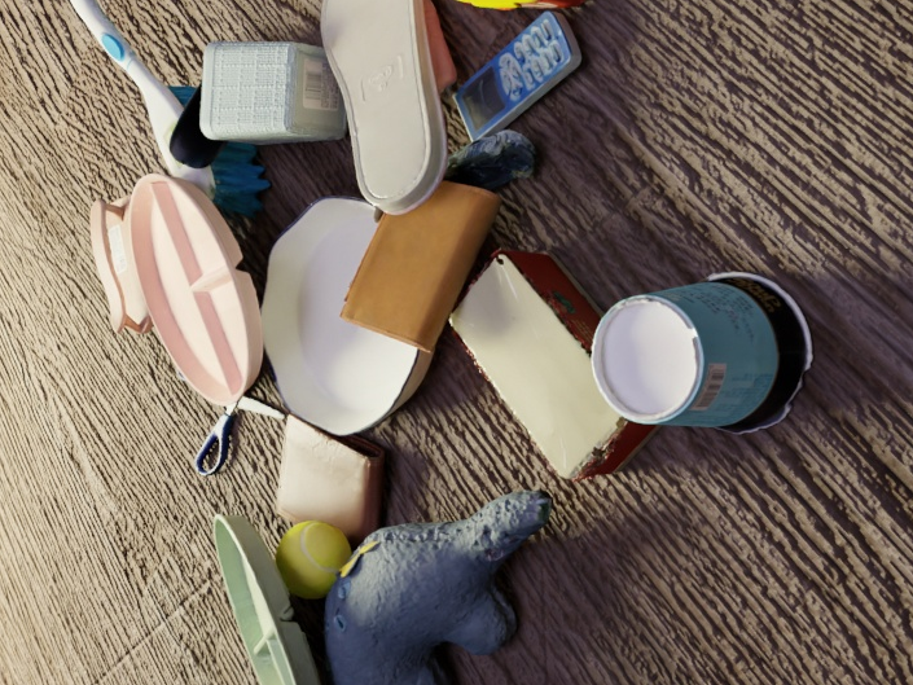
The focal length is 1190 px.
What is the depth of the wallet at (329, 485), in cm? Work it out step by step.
Endpoints: (293, 415), (293, 523)
True size ~ 9.6 cm
Size in the image = 523 - 415 = 108 px
Depth = focal length * true size / size in the image = 1190 * 9.6 / 108 = 105.8 cm
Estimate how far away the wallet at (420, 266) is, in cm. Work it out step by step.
Endpoints: (456, 183), (386, 336)
True size ~ 13.2 cm
Size in the image = sqrt((456 - 386)**2 + (336 - 183)**2) = 168 px
Depth = focal length * true size / size in the image = 1190 * 13.2 / 168 = 93.5 cm
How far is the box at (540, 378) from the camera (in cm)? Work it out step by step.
Endpoints: (487, 262), (627, 459)
True size ~ 17.6 cm
Size in the image = sqrt((627 - 487)**2 + (459 - 262)**2) = 242 px
Depth = focal length * true size / size in the image = 1190 * 17.6 / 242 = 86.5 cm
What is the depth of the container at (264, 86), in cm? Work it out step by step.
Endpoints: (200, 105), (344, 105)
True size ~ 13.0 cm
Size in the image = 344 - 200 = 144 px
Depth = focal length * true size / size in the image = 1190 * 13.0 / 144 = 107.4 cm
